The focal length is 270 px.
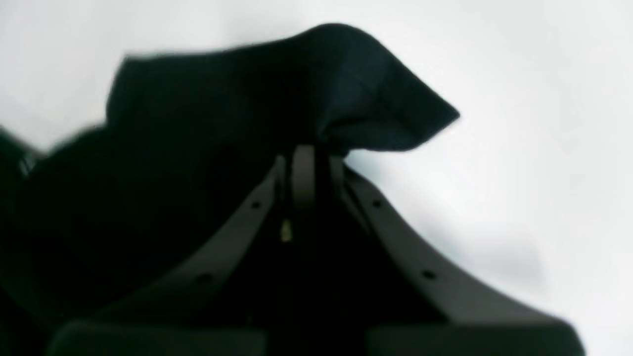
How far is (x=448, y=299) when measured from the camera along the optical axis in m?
0.051

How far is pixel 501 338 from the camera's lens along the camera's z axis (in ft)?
0.123

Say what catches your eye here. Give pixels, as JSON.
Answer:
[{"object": "black cloth", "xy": [198, 123]}]
